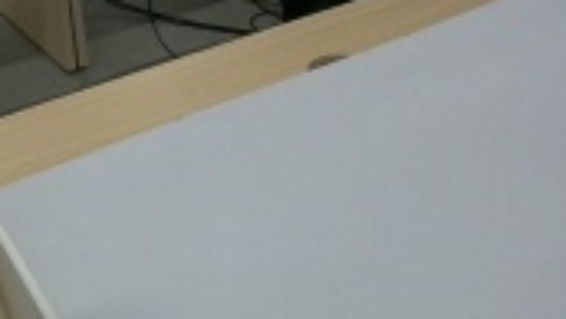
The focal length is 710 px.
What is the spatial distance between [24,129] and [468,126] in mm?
282

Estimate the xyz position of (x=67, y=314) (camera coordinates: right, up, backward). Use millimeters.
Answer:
(-95, -68, -300)

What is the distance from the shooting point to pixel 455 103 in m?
0.47

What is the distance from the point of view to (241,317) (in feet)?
1.00

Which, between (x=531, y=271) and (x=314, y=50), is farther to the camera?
(x=314, y=50)

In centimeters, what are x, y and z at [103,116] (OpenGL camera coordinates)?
(-12.1, 2.8, -47.2)

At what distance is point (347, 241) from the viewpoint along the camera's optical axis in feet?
1.17

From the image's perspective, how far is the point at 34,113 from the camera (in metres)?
0.47

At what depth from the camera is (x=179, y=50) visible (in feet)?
6.14

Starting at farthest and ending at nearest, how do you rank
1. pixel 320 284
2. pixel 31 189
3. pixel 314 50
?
pixel 314 50
pixel 31 189
pixel 320 284

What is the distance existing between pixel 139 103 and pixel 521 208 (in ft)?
0.83

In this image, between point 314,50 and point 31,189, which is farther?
point 314,50

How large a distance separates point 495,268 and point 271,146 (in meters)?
0.14

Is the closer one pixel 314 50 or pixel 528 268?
pixel 528 268

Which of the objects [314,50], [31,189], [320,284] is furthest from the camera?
[314,50]

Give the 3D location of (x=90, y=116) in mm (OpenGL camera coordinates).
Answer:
(-129, 28, -471)

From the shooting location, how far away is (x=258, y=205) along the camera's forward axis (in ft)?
1.23

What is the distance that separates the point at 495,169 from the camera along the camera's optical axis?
417 mm

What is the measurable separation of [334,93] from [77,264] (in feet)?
0.70

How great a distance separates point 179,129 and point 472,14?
27.3cm

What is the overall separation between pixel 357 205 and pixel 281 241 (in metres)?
0.05

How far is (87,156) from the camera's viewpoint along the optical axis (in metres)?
0.40

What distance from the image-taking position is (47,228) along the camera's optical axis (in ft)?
1.13
